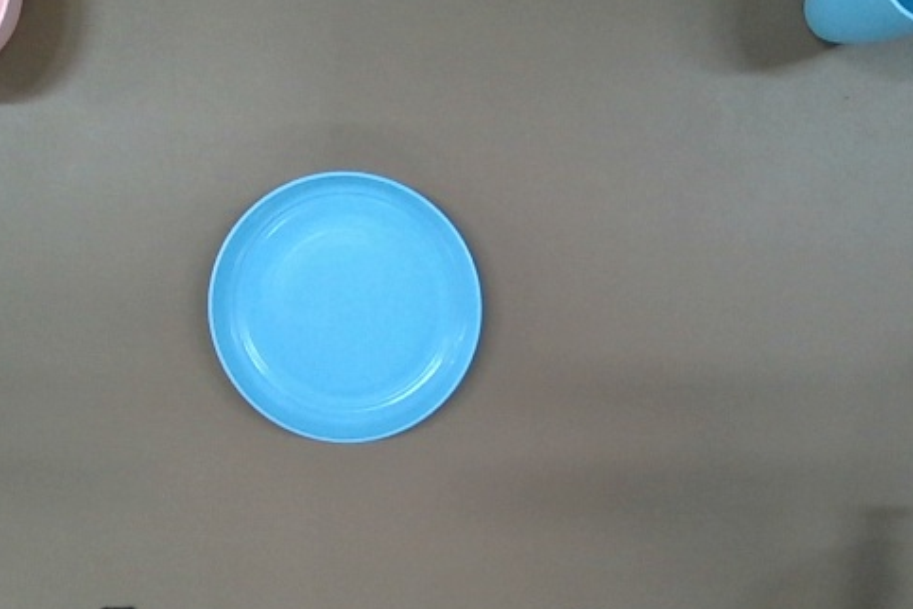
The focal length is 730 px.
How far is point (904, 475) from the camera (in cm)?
58.6
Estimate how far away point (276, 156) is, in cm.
53.3
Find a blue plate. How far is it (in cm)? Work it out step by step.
Location: (343, 303)
Edge pixels: (208, 307), (481, 307)
Apparent span = 481 - 208 = 273 px
Real span: about 20.1 cm
Depth = focal length * real span / apparent span = 730 * 20.1 / 273 = 53.7 cm
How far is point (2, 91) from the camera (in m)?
0.521
